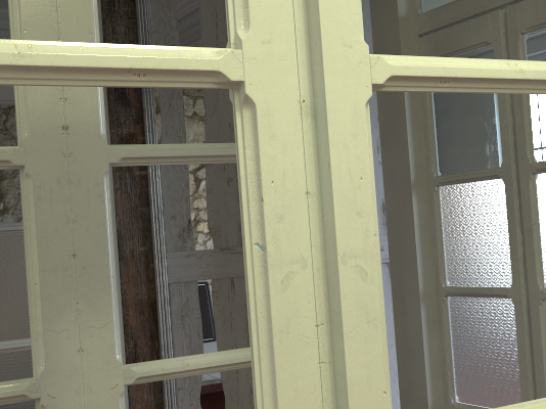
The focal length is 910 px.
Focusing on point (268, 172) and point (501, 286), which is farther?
point (501, 286)

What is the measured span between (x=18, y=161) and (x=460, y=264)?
216 cm

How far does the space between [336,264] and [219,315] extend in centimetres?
261

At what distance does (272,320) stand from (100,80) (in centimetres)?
31

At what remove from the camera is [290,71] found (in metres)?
0.99

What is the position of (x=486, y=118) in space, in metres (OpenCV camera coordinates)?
(0.77, -0.31, 3.31)

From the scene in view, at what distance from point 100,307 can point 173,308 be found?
174cm

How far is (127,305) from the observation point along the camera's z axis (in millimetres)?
3376

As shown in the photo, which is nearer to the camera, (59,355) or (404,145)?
(59,355)

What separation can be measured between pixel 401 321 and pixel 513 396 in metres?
0.56

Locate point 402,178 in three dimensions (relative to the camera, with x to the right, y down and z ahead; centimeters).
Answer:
(51, -10, 360)

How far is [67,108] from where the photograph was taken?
1.74 m

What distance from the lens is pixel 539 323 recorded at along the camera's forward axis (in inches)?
123

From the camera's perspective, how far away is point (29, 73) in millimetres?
854

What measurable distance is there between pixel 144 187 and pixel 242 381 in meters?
0.87

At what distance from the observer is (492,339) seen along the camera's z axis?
3.34 m

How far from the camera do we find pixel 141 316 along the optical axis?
3.40m

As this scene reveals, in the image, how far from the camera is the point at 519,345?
10.5 feet

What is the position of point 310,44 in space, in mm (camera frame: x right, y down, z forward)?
(42, -182, 1032)

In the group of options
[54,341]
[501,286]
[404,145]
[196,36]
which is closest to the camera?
[54,341]

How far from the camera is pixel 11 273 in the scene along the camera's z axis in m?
3.17

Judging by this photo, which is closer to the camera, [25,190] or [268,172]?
[268,172]

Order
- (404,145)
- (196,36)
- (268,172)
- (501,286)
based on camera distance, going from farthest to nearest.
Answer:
(196,36), (404,145), (501,286), (268,172)
